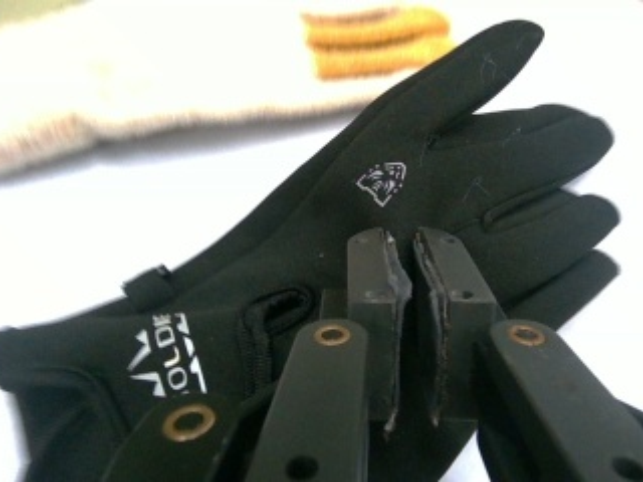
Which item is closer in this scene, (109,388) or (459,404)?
(459,404)

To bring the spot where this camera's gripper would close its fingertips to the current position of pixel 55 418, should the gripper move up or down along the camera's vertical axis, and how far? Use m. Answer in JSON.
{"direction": "down", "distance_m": 0.031}

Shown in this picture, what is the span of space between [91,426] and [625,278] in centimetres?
15.6

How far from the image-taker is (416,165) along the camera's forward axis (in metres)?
0.103

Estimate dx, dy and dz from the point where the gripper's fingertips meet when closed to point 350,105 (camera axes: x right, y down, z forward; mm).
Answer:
(-8, -59, 58)

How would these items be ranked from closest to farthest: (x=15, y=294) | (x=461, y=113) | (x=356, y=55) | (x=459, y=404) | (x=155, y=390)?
(x=459, y=404) < (x=155, y=390) < (x=461, y=113) < (x=15, y=294) < (x=356, y=55)

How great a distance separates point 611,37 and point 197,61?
188 millimetres

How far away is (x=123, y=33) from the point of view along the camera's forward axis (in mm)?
167

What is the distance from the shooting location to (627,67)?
184mm

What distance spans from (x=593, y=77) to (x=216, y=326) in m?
0.190

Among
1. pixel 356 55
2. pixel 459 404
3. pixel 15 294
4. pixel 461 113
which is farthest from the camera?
pixel 356 55

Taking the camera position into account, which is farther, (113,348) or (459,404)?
(113,348)

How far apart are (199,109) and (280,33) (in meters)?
0.047

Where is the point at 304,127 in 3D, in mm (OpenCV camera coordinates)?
(-6, -46, 177)

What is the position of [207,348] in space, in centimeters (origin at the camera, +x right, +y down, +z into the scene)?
(-2.3, 2.2, 9.3)

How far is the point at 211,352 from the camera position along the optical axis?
0.093 m

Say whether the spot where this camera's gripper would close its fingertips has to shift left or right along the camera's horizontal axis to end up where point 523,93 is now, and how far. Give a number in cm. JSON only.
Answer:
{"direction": "right", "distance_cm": 6.7}

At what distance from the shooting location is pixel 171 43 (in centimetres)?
16.4

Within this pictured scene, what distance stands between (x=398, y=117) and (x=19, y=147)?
0.132 metres

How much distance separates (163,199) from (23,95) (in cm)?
6.0

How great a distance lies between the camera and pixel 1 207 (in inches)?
6.59

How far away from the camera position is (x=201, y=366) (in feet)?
0.303

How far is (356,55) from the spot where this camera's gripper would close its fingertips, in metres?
0.102

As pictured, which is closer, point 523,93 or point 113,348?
point 113,348

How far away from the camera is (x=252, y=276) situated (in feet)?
0.329

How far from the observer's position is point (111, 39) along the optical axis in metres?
0.167

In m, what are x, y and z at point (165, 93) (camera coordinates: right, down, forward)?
(-0.054, -0.051, 0.157)
